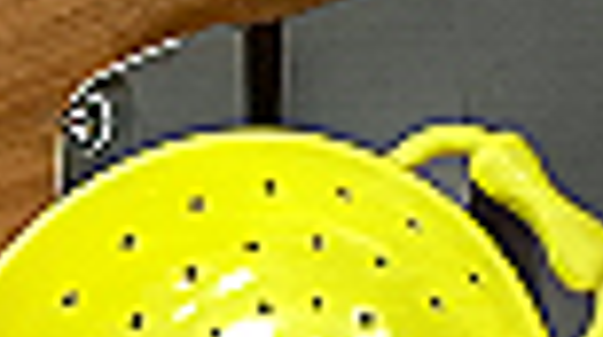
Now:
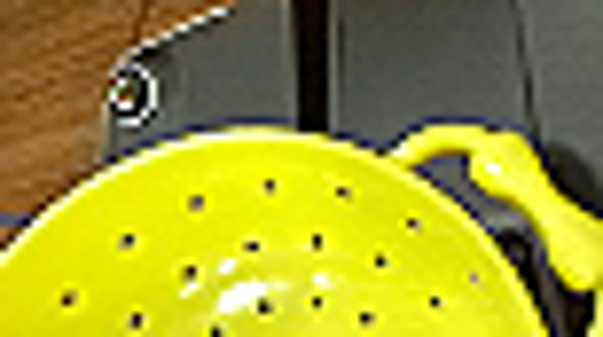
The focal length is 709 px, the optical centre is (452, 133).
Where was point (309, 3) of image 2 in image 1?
[261, 34]
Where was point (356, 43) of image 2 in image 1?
[307, 72]
